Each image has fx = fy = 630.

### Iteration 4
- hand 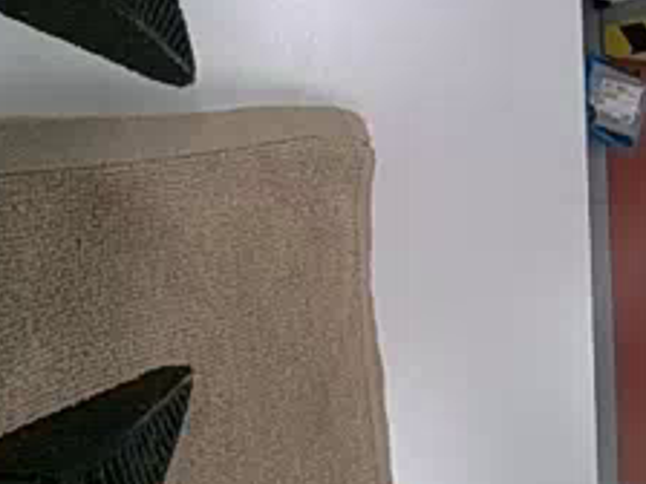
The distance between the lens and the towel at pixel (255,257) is twenty-five centimetres.

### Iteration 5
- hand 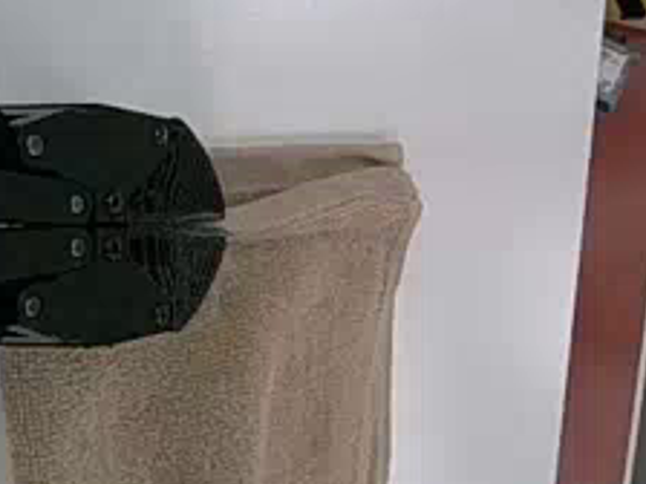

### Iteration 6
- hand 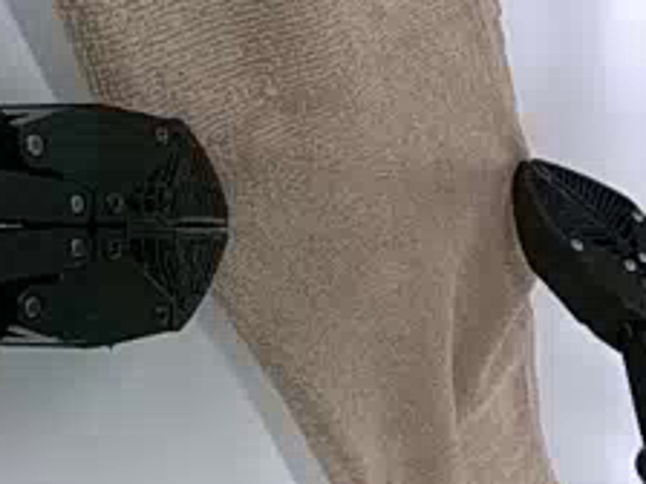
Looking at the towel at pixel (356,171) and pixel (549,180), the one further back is pixel (549,180).
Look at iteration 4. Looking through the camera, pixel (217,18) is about twenty-four centimetres away.
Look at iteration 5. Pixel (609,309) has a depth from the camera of two hundred fifty centimetres.
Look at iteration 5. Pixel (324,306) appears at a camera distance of twenty-seven centimetres.
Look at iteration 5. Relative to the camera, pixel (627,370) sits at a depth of two hundred seventy-seven centimetres.
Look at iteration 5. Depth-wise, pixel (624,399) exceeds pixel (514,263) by two hundred forty-three centimetres.
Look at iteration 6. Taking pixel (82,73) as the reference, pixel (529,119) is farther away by fourteen centimetres.
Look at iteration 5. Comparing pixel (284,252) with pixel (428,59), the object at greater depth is pixel (428,59).
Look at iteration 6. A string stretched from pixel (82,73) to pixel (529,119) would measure twenty-three centimetres.
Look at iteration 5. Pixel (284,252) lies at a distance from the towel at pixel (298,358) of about five centimetres.
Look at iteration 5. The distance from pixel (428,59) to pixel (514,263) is fifteen centimetres.
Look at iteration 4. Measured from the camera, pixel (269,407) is twenty-six centimetres away.
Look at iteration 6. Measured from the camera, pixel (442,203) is thirty centimetres away.
